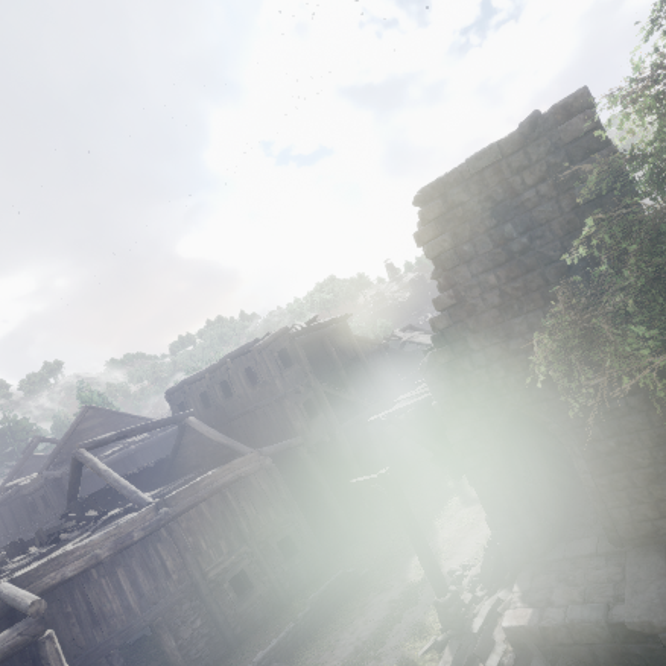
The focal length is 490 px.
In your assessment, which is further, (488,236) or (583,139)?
(488,236)

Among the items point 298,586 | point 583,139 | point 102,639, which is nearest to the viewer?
point 583,139

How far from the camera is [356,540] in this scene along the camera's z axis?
884 inches

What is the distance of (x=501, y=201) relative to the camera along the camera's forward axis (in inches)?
418

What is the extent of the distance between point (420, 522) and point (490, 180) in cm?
1528

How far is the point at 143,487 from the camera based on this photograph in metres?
26.1

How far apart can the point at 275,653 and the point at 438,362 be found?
10.3 m

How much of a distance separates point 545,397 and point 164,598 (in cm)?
1401

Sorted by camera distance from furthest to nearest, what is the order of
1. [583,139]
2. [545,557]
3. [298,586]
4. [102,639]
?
[298,586] > [102,639] > [545,557] > [583,139]

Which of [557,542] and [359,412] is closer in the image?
[557,542]

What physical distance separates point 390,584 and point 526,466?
7296 mm

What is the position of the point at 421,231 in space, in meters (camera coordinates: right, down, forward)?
(2.22, -2.42, 11.73)

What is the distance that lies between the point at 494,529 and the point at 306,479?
52.6 ft

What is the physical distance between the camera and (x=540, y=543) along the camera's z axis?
464 inches

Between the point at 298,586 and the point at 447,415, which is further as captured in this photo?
the point at 298,586

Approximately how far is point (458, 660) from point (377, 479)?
15.0ft

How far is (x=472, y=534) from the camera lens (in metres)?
17.5

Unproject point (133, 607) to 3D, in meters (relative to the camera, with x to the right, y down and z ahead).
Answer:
(-6.28, 8.81, 15.95)

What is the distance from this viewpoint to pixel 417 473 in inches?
1110

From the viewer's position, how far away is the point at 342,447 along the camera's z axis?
2483 centimetres

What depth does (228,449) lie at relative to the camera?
73.2ft

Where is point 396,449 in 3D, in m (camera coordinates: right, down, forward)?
(4.23, 7.58, 30.89)

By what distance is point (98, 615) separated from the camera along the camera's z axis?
15.3m
